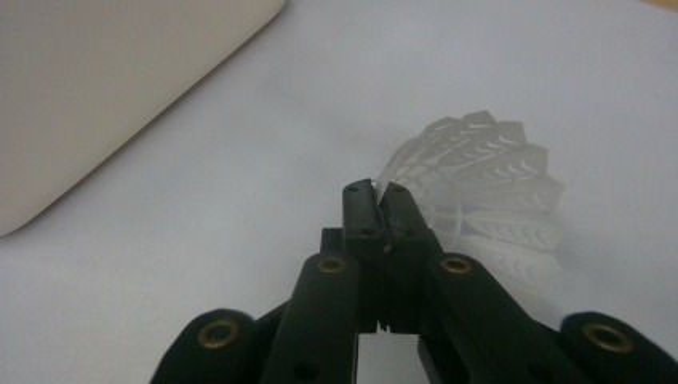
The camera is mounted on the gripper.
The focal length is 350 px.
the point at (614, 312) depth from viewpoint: 14.0 centimeters.
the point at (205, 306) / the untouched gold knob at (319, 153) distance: Can't see any untouched gold knob.
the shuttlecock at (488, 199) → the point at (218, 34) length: 16.9 centimeters.
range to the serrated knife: Not found.
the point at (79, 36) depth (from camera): 14.3 centimeters.
